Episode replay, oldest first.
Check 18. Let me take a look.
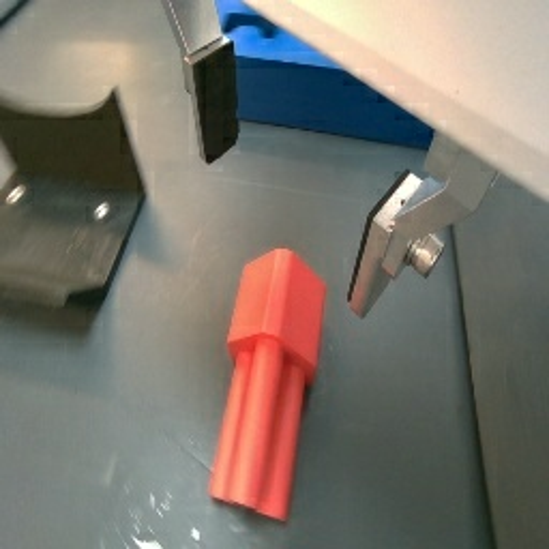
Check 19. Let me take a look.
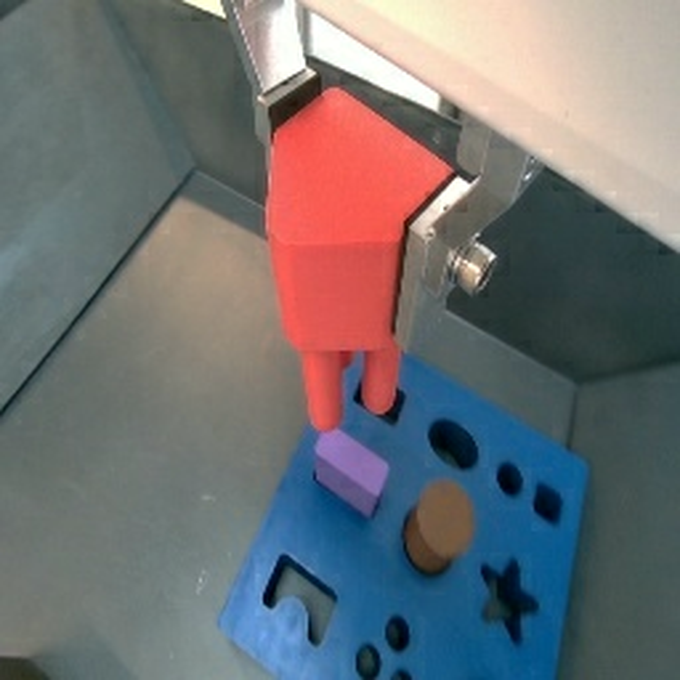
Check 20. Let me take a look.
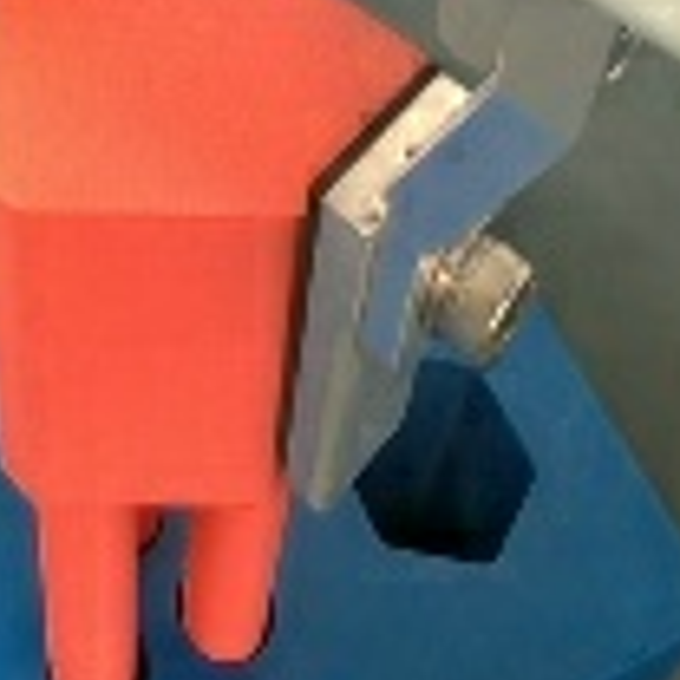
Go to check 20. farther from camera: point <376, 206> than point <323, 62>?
no
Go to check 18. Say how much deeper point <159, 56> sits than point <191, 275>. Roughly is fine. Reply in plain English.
Point <159, 56> sits deeper in the scene than point <191, 275>, by 13 cm.
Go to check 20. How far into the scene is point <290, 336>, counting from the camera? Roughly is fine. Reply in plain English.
From where the picture was taken, point <290, 336> is about 12 cm away.
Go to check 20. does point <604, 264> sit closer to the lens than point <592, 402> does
no
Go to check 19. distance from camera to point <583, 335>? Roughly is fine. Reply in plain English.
Point <583, 335> lies at roughly 41 cm from the camera.
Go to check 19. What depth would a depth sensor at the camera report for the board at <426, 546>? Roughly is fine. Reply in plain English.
Measured from the camera, the board at <426, 546> is 29 cm away.
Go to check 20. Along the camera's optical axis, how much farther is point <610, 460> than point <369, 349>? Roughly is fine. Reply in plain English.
The depth offset of point <610, 460> relative to point <369, 349> is 12 cm.
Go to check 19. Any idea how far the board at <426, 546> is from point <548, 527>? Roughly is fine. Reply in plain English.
Point <548, 527> lies at a distance from the board at <426, 546> of about 12 cm.
